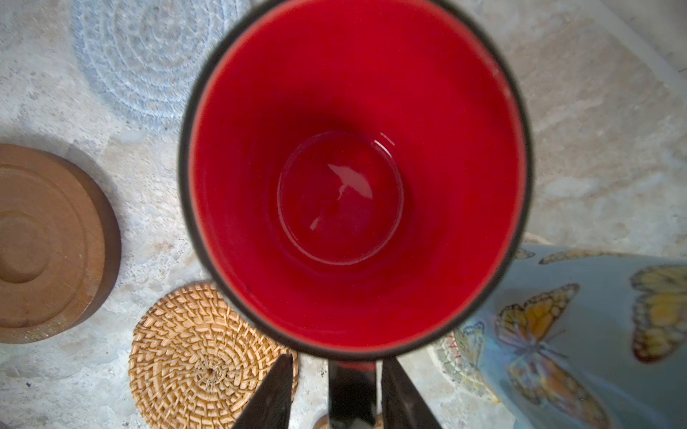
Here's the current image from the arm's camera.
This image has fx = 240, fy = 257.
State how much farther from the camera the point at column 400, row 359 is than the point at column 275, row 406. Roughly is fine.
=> 9 centimeters
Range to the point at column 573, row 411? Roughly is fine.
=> 7 centimeters
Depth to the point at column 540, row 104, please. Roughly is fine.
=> 15 centimeters
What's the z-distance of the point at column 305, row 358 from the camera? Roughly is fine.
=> 16 centimeters
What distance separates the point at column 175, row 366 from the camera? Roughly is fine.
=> 15 centimeters
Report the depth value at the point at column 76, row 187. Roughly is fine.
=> 14 centimeters
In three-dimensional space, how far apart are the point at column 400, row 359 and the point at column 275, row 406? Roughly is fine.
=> 12 centimeters
